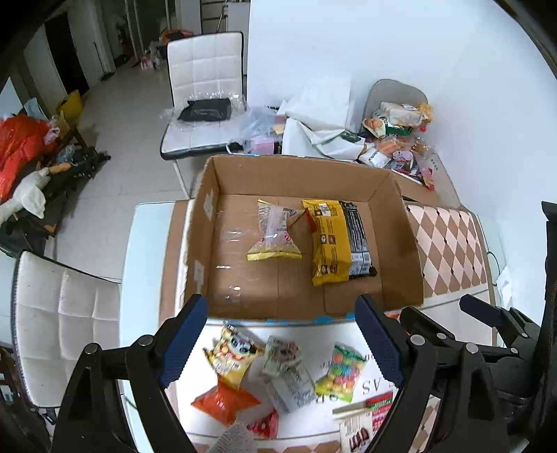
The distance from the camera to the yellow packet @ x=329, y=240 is 13.7 inches.
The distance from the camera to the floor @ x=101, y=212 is 43.3 inches.
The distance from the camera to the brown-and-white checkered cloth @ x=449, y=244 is 17.0 inches.
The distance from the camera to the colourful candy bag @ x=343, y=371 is 11.4 inches.
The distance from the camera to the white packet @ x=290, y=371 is 11.1 inches.
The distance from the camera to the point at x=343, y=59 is 25.9 inches.
